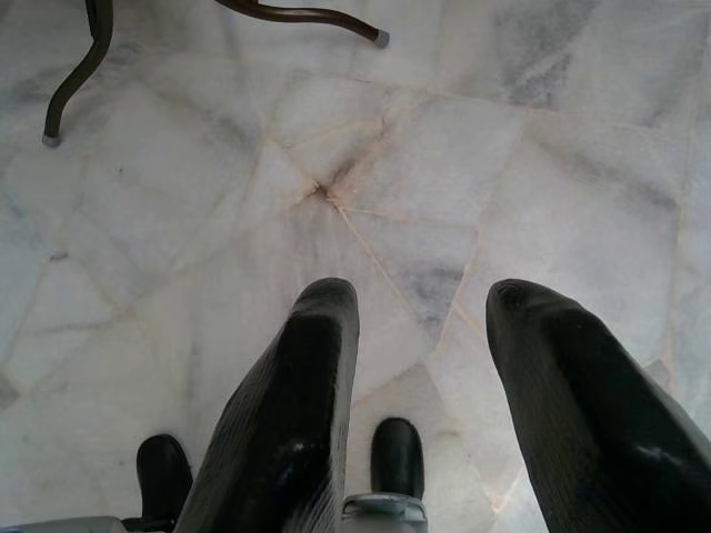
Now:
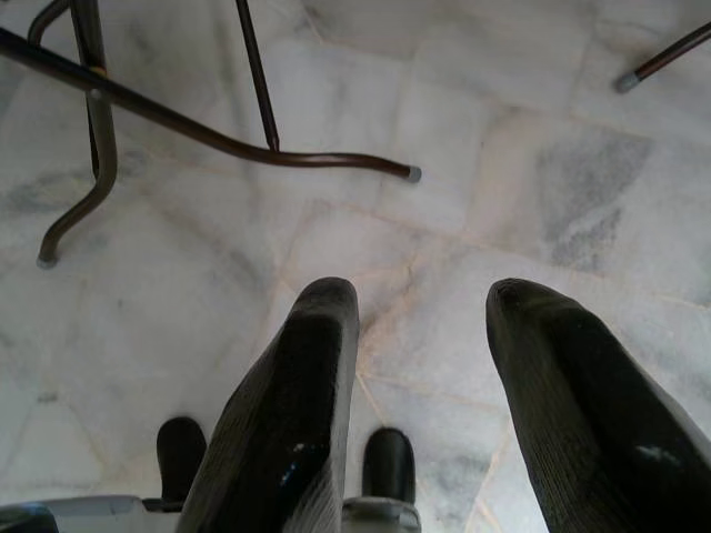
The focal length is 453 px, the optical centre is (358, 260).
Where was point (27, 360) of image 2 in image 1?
[38, 226]
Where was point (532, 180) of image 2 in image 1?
[490, 37]
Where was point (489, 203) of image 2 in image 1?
[452, 59]
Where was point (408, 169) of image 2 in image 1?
[377, 33]
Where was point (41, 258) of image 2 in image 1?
[46, 133]
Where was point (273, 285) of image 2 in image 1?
[260, 143]
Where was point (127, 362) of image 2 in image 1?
[130, 219]
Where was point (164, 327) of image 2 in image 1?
[163, 186]
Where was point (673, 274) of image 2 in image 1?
[620, 104]
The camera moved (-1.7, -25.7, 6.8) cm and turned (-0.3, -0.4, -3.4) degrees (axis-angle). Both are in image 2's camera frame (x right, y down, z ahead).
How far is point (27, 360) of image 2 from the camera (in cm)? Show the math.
Match in image 1: (38, 226)
Lens distortion: small
Corrected for the turn = (38, 226) rotated by (0.3, 0.4, 3.4) degrees = (45, 205)
Shift in y = 205 - 360 = -155 px
Pixels from centre = 205 - 260 = -55 px
Depth = (focal length * move down - pixels from centre * move ahead) / shift = (453 * (-25.7) - (-55) * 6.8) / (-155) = (-11642.1 - (-374)) / (-155) = -11268.1 / (-155) = 72.7 cm
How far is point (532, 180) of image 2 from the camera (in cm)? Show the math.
Match in image 1: (490, 37)
Lens distortion: small
Corrected for the turn = (490, 37) rotated by (0.3, 0.4, 3.4) degrees = (507, 42)
Shift in y = 42 - 180 = -138 px
Pixels from centre = 42 - 260 = -218 px
Depth = (focal length * move down - pixels from centre * move ahead) / shift = (453 * (-25.7) - (-218) * 6.8) / (-138) = (-11642.1 - (-1482.4)) / (-138) = -10159.7 / (-138) = 73.6 cm
